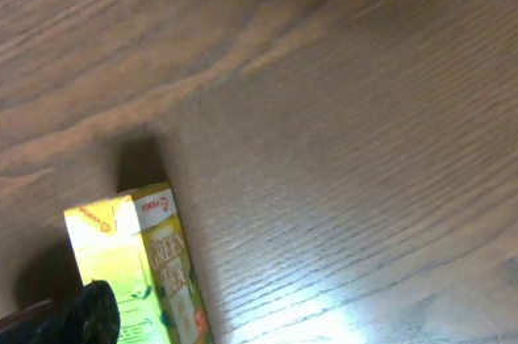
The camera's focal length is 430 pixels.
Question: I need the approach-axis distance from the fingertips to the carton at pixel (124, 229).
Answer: 113 mm

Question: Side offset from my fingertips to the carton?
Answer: 104 mm left

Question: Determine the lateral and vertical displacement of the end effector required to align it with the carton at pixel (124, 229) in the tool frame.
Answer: 104 mm left, 55 mm down

